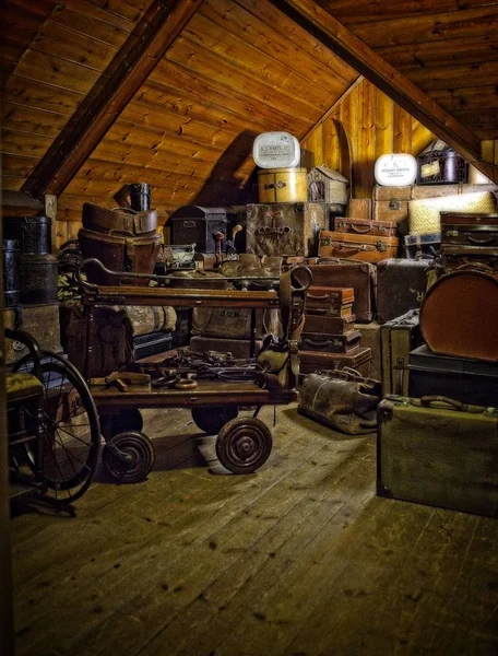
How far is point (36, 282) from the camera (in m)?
4.43
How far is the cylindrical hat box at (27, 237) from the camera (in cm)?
450.8
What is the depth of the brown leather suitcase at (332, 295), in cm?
518.2
